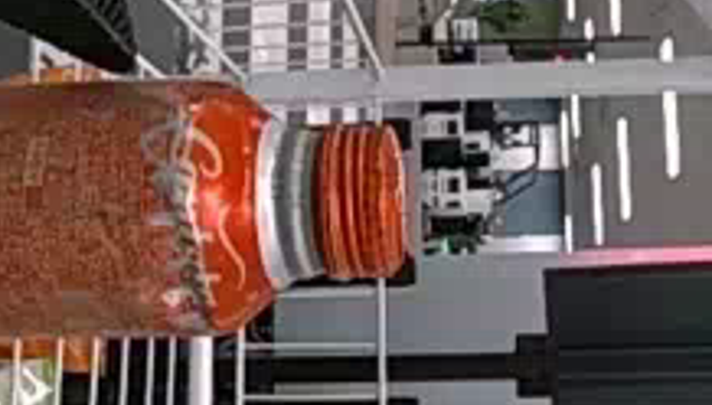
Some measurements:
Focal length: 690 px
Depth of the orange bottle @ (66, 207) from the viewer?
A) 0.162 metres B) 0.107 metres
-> A) 0.162 metres
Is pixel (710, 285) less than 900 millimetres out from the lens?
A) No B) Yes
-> A) No
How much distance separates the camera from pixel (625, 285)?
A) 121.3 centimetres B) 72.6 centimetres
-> A) 121.3 centimetres
